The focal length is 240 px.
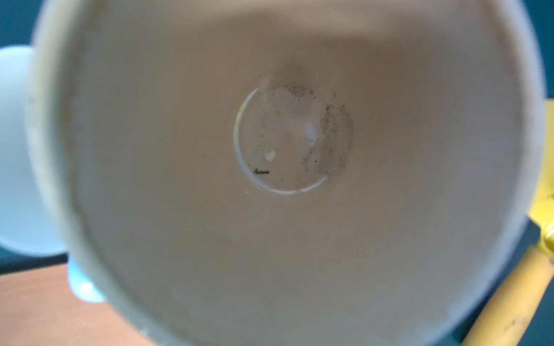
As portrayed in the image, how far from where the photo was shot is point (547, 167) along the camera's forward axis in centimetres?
15.9

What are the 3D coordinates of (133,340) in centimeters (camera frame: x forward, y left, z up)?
(24.4, 13.5, -14.8)

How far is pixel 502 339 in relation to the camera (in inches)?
6.99

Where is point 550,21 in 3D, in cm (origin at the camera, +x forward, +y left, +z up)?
(16.5, -20.3, 10.5)

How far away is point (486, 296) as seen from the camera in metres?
0.196

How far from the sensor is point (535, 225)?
7.21 inches

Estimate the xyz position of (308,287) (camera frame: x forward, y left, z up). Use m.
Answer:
(0.064, -0.008, -0.028)

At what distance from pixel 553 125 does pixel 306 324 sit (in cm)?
22.9

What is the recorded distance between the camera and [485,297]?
19.6cm

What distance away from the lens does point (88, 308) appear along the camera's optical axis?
245mm

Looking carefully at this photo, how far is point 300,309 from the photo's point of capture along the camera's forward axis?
5.8 cm

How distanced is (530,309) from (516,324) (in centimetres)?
1.4

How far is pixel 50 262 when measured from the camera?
0.244m

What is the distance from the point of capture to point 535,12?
16.5cm
